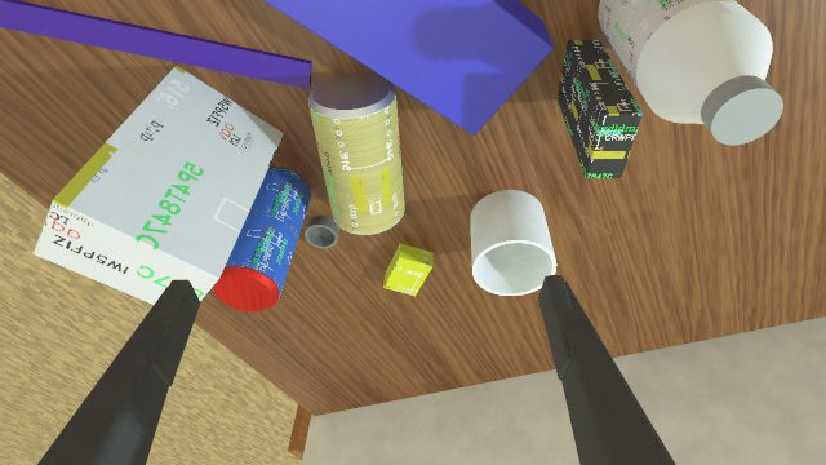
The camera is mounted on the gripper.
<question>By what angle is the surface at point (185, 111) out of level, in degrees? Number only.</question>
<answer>90</answer>
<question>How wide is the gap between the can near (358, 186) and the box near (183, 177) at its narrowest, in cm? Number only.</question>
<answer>4.0</answer>
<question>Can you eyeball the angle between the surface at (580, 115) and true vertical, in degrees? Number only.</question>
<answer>0</answer>
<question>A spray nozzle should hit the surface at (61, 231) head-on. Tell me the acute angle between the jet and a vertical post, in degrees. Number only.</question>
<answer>0</answer>
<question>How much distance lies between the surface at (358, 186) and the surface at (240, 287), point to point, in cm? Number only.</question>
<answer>11.8</answer>
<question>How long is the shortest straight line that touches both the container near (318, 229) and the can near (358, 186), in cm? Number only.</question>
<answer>3.9</answer>
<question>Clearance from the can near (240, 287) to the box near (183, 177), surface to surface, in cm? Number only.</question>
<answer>0.4</answer>
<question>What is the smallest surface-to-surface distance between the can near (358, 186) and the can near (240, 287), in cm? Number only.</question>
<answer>2.6</answer>
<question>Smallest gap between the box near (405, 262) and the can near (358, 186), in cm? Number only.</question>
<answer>7.1</answer>
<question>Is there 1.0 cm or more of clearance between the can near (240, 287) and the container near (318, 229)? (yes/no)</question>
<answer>yes</answer>
